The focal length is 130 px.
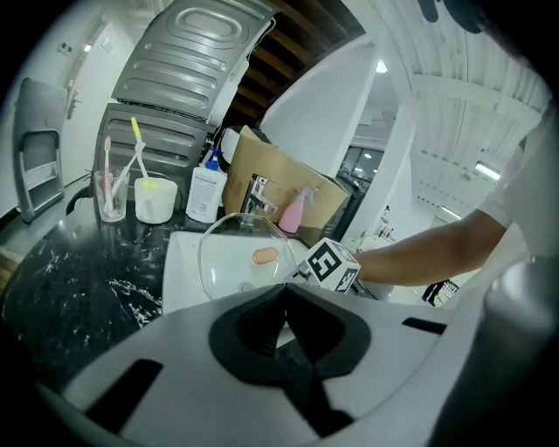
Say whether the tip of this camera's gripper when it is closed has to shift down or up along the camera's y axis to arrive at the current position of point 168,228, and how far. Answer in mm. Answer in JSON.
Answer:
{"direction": "up", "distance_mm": 36}

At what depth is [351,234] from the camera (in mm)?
1538

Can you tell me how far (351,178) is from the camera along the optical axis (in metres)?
1.21

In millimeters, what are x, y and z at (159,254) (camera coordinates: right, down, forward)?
(-217, 60, 184)

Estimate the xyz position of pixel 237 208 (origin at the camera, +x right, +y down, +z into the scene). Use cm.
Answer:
(-20.2, -5.9, 59.5)

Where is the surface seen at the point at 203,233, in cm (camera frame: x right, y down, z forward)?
(-20.7, 3.4, 32.6)

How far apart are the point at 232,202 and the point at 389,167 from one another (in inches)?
67.44

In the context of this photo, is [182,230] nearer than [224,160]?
Yes

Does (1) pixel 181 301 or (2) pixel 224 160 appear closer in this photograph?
(1) pixel 181 301

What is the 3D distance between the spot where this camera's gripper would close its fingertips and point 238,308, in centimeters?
5.5

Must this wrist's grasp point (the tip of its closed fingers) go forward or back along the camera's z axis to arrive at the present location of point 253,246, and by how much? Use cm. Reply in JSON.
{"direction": "forward", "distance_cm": 28.4}

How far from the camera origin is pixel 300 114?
1.23 m

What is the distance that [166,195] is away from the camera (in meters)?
0.24

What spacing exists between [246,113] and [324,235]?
2126 mm

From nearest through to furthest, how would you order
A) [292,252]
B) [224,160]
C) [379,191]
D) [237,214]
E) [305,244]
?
[237,214]
[292,252]
[305,244]
[224,160]
[379,191]

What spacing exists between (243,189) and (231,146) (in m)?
0.88

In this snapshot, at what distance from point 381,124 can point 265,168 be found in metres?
6.32

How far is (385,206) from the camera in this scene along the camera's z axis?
1328mm

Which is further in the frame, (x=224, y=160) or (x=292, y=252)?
(x=224, y=160)

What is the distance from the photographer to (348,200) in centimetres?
147.0

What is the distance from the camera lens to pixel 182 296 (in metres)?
0.20

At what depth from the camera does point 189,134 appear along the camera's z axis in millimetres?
438

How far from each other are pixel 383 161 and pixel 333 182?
1.29 metres

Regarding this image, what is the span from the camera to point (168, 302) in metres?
0.14

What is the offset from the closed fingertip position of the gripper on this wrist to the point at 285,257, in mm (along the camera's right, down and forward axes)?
(6, 66, 303)

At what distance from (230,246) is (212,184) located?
17.3 cm

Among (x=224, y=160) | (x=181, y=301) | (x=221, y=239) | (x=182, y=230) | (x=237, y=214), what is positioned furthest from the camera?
(x=224, y=160)
